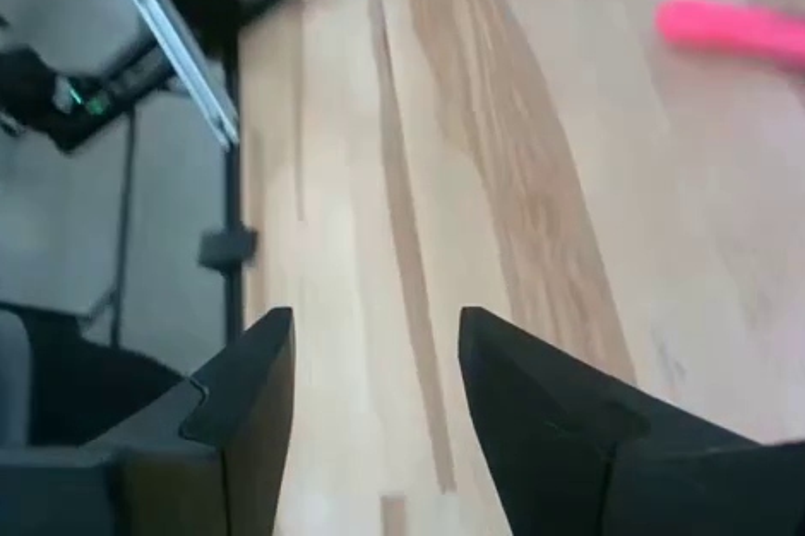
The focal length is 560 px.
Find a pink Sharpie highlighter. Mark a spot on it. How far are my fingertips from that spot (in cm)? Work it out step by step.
Where the fingertips would meet: pixel (378, 325), depth ≈ 10.9 cm
Pink Sharpie highlighter: pixel (804, 41), depth ≈ 21.1 cm
Ahead = object depth - fingertip depth = 21.1 - 10.9 = 10.2 cm
Right of the fingertips ≈ 17.4 cm
Down from the fingertips ≈ -9.1 cm
Total distance = sqrt(ahead^2 + right^2 + down^2) = sqrt(10.2^2 + 17.4^2 + (-9.1)^2) = 22.1 cm
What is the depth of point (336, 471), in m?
0.308
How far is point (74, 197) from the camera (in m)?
2.379
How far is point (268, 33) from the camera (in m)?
0.466
